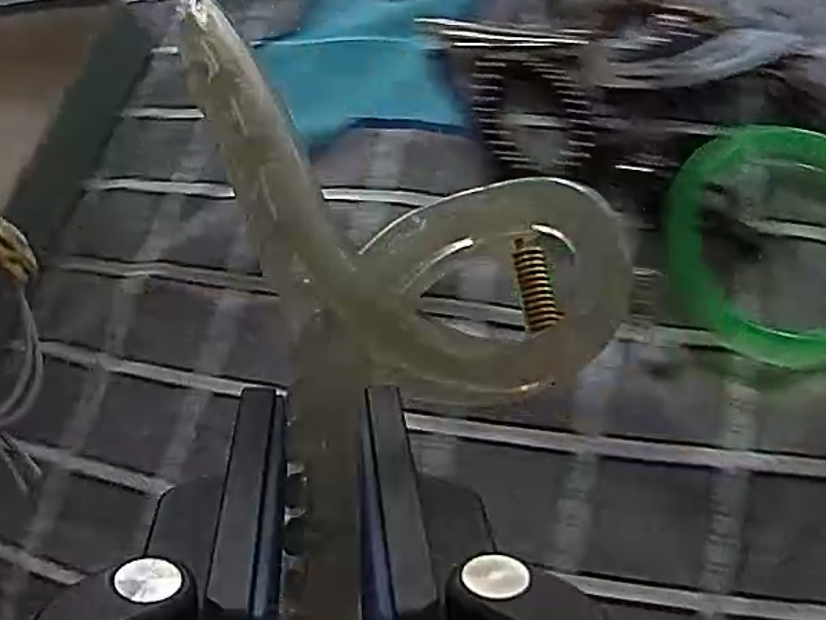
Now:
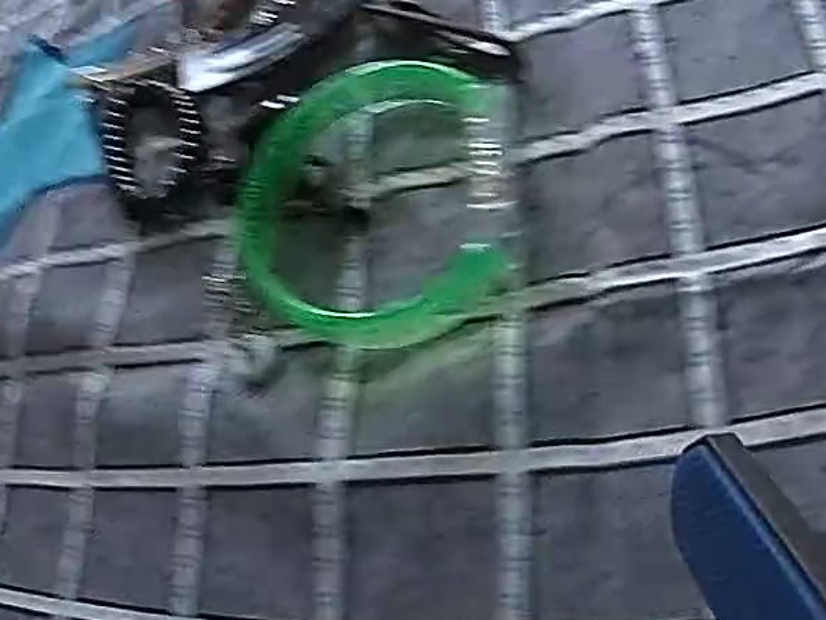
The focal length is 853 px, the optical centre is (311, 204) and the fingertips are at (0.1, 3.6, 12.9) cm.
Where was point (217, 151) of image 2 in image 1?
[636, 153]
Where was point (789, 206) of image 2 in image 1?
out of view
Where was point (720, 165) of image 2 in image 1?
out of view
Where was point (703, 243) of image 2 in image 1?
out of view
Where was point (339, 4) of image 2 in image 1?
[745, 59]
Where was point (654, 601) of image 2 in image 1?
out of view
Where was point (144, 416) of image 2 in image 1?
[530, 378]
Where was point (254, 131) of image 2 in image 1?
[681, 148]
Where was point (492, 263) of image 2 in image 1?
out of view
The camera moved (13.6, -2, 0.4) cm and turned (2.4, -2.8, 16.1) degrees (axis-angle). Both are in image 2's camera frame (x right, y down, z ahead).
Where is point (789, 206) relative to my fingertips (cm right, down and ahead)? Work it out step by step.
Same point in image 1: out of view, so can't triangulate
Depth ≈ 16.4 cm
Right of the camera ≈ 10.4 cm
Down from the camera ≈ 0.0 cm
Offset = (right, down, depth) - fingertips = (10.4, 0.0, 16.4) - (0.1, 3.6, 12.9) = (10.3, -3.6, 3.5) cm
Would closing now pinch that exact spot? no
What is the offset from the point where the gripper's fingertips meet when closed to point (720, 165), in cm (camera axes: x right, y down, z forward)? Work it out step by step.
Same point in image 1: out of view, so can't triangulate
Depth ≈ 17.8 cm
Right of the camera ≈ 9.3 cm
Down from the camera ≈ -0.9 cm
Offset = (right, down, depth) - fingertips = (9.3, -0.9, 17.8) - (0.1, 3.6, 12.9) = (9.2, -4.5, 4.9) cm
Would closing now pinch that exact spot? no
